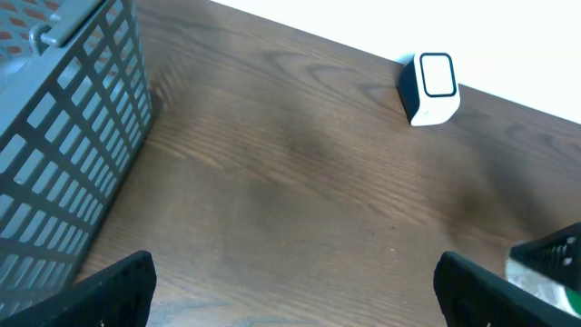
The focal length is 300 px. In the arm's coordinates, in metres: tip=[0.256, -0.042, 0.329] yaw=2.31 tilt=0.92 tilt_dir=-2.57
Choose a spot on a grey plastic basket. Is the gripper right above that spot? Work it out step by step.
Grey plastic basket: pixel (75, 100)
Spot straight below the gripper: (236, 294)
Gap right in the picture ≈ -0.153 m
Gap up in the picture ≈ 0.138 m
Picture right, in the arm's axes = (cos(yaw), sin(yaw)) = (cos(2.31), sin(2.31)) = (-0.674, 0.739)
Picture up, in the arm's axes = (-sin(yaw), cos(yaw)) = (-0.739, -0.674)
Move = gap right × picture right + gap up × picture up = -0.153 × (-0.674, 0.739) + 0.138 × (-0.739, -0.674) = (0.001, -0.206) m
Target = tip + move = (0.256, -0.042) + (0.001, -0.206) = (0.257, -0.248) m
Distance to move = √(0.001² + (-0.206)²) = 0.206 m
Lined up (within 0.02 m)? 0.206 ≥ 0.02, so no
